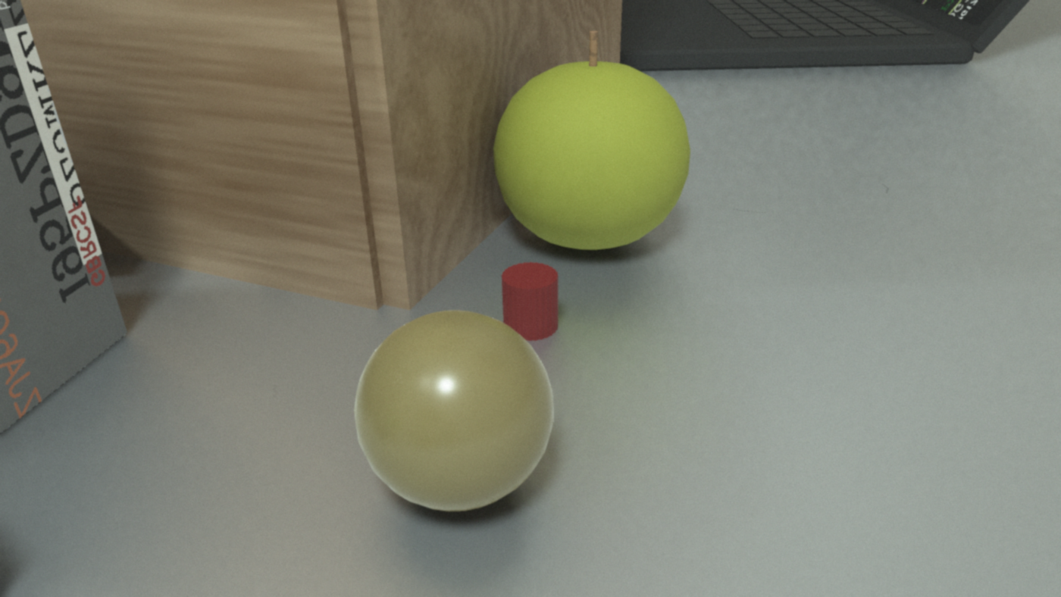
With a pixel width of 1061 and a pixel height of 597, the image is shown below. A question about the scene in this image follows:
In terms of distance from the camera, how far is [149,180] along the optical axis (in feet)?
0.806

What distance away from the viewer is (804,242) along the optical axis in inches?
10.57

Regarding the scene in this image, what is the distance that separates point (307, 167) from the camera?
0.219 metres

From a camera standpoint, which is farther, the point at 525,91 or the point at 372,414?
the point at 525,91

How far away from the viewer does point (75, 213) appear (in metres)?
0.201

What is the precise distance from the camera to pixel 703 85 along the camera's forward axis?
438 mm

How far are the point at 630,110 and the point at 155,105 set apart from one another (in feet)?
0.452

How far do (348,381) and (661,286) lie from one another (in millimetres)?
99

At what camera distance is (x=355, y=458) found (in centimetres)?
17.8

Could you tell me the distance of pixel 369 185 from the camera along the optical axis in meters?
0.218

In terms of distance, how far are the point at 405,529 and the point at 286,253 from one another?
0.110 metres

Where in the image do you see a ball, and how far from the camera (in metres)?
(454, 411), 0.141 metres

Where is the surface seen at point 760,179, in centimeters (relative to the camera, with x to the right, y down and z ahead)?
(9.2, -4.7, 31.7)

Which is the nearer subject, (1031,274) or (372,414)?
(372,414)

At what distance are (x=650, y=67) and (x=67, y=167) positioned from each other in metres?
0.342

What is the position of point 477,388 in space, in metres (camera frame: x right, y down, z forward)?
(-0.009, 0.016, 0.142)

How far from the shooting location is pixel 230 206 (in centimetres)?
23.7

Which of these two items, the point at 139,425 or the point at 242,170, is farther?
the point at 242,170
